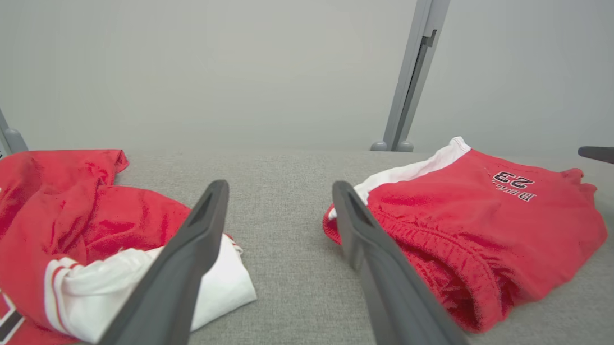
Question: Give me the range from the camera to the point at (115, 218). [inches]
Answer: 7.8 inches

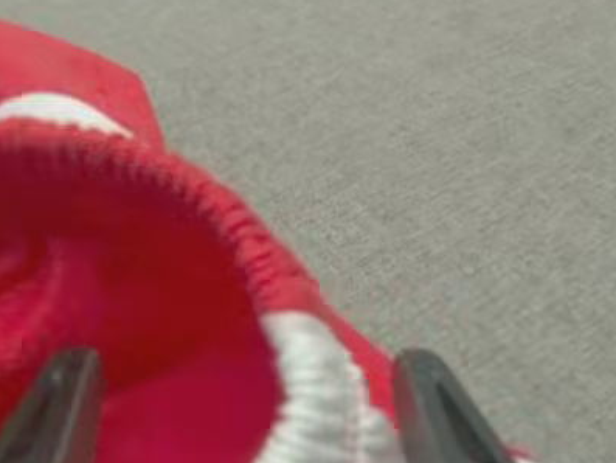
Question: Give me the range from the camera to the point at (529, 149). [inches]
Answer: 8.3 inches

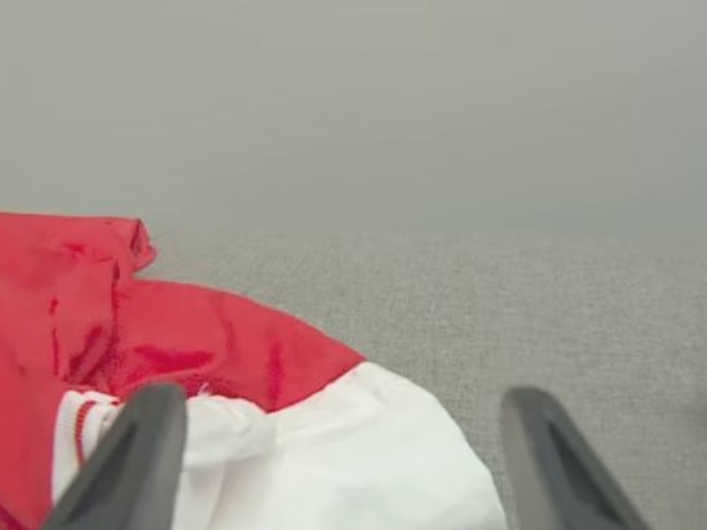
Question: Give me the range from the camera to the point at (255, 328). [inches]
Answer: 11.1 inches

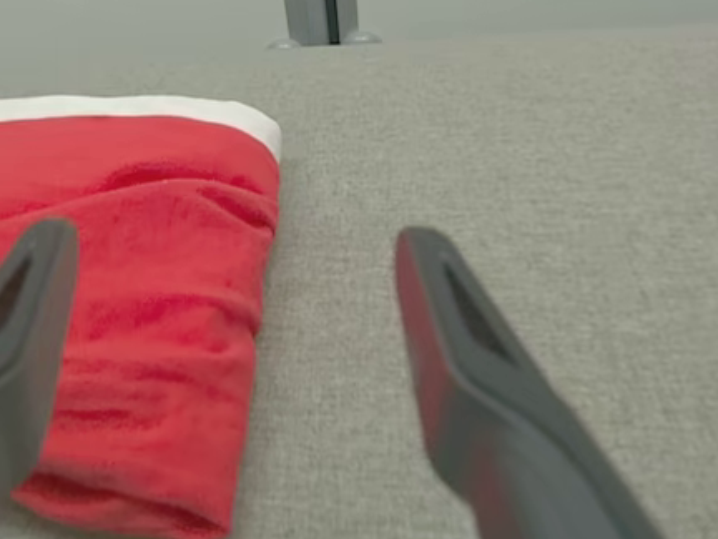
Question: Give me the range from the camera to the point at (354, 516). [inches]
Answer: 7.7 inches

